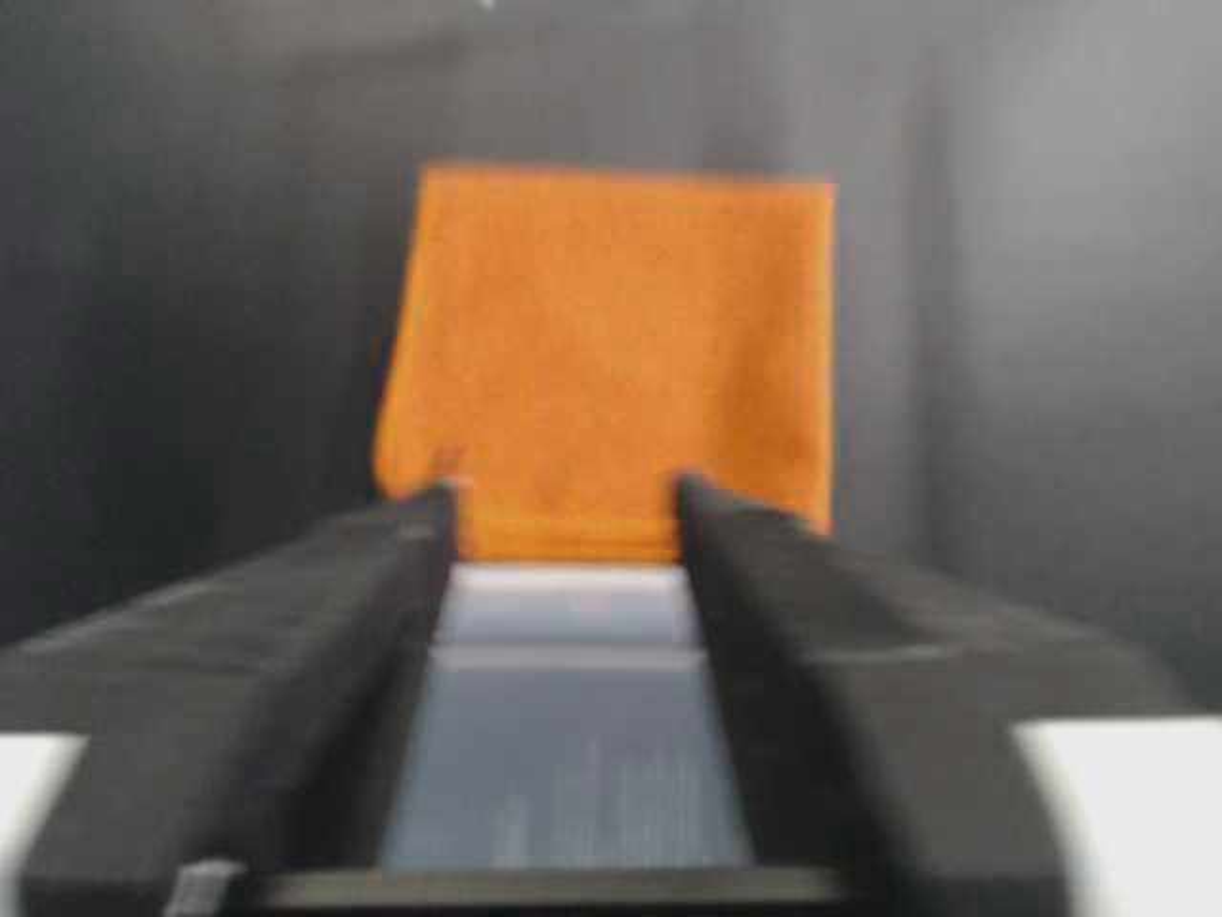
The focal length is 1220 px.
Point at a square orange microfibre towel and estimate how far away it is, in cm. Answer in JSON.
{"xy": [613, 329], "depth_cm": 45.4}
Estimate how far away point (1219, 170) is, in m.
0.47
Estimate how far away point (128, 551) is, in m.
0.43
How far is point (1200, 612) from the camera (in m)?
0.41
